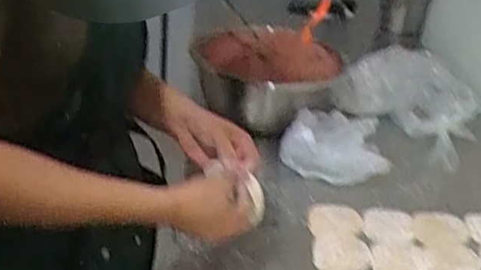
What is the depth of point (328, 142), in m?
0.913
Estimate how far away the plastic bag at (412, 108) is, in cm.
111.6
